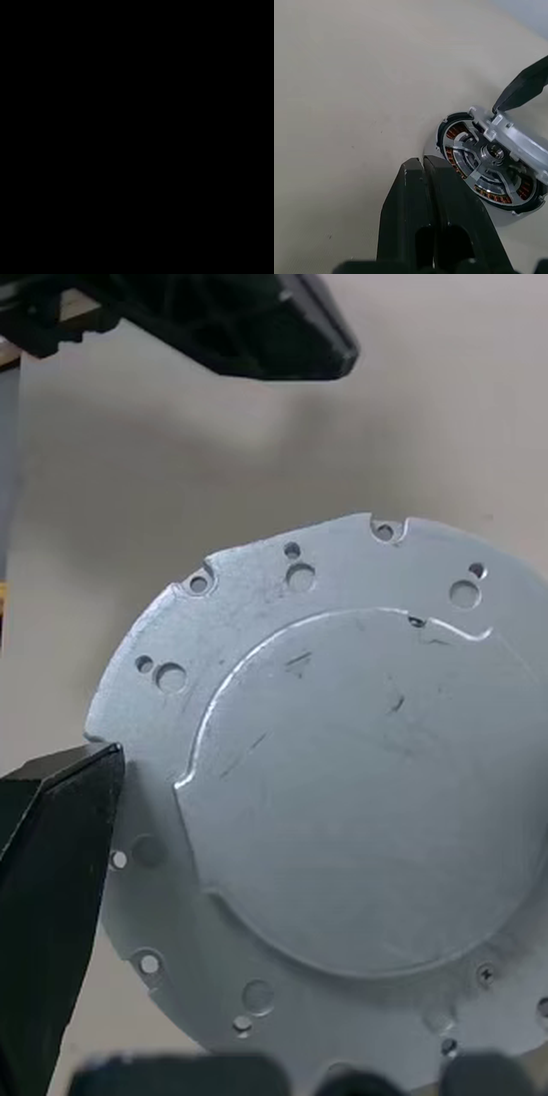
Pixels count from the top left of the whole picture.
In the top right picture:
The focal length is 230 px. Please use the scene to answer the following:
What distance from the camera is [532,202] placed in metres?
0.153

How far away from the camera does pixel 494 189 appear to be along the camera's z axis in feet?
0.497

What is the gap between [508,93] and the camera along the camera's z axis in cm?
18.0

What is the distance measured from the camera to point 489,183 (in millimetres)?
153

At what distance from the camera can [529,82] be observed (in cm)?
17.8

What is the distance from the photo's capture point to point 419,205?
65 millimetres

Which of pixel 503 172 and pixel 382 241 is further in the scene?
pixel 503 172

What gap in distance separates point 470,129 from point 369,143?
0.074 metres

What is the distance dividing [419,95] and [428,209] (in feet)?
0.494

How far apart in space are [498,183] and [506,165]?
1.4cm

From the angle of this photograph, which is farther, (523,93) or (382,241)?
(523,93)

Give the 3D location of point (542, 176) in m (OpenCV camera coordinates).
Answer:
(0.078, 0.023, 0.138)

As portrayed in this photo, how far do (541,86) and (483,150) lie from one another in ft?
0.253

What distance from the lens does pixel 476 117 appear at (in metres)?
0.158

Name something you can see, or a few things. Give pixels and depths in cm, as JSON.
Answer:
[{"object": "motor housing", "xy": [488, 170], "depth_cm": 15.6}]

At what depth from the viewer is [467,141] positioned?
0.165 m

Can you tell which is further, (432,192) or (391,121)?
(391,121)

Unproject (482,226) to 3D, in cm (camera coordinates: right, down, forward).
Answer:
(1.9, 2.4, 6.2)
